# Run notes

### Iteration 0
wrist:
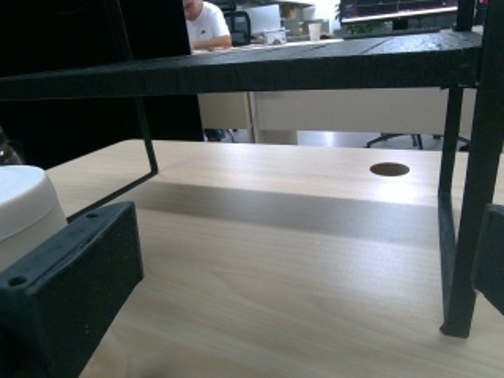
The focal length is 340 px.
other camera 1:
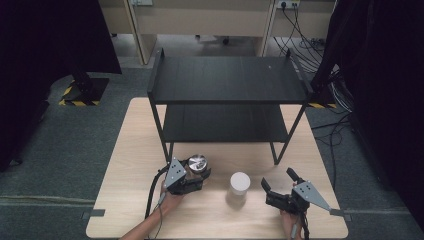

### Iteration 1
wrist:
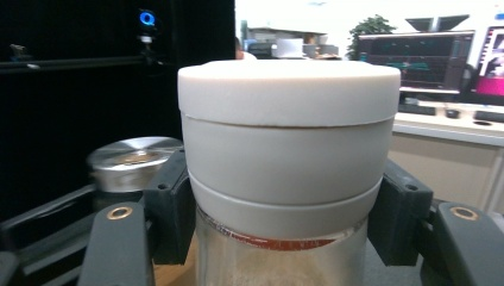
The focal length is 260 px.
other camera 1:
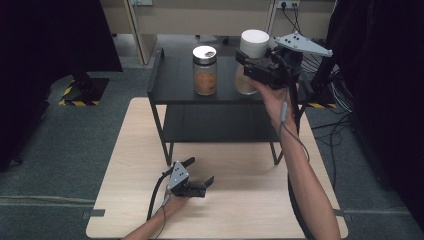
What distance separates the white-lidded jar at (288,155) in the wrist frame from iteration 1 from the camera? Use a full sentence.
Along the camera's viewing axis, the white-lidded jar at (288,155) in the wrist frame from iteration 1 is 0.059 m out.

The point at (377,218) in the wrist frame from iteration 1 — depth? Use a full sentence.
The scene depth at the point at (377,218) in the wrist frame from iteration 1 is 0.084 m.

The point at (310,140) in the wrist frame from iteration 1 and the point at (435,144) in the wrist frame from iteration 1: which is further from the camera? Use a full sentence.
Comparing the point at (435,144) in the wrist frame from iteration 1 and the point at (310,140) in the wrist frame from iteration 1, the more distant object is the point at (435,144) in the wrist frame from iteration 1.

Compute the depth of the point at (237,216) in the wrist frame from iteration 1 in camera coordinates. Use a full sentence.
The point at (237,216) in the wrist frame from iteration 1 appears at a camera distance of 0.068 m.

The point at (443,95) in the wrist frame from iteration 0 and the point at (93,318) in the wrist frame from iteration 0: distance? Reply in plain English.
Straight-line distance, the point at (443,95) in the wrist frame from iteration 0 to the point at (93,318) in the wrist frame from iteration 0: 1.638 m.

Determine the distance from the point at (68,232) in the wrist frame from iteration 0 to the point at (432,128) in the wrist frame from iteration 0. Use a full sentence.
The actual distance between the point at (68,232) in the wrist frame from iteration 0 and the point at (432,128) in the wrist frame from iteration 0 is close to 1.666 m.

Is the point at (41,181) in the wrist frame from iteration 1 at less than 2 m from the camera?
yep

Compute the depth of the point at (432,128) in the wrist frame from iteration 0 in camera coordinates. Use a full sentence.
By my estimate, the point at (432,128) in the wrist frame from iteration 0 is 1.482 m from the camera.

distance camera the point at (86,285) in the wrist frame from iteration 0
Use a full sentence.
The depth of the point at (86,285) in the wrist frame from iteration 0 is 0.068 m.

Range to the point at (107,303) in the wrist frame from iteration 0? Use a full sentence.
The point at (107,303) in the wrist frame from iteration 0 sits 0.077 m from the camera.

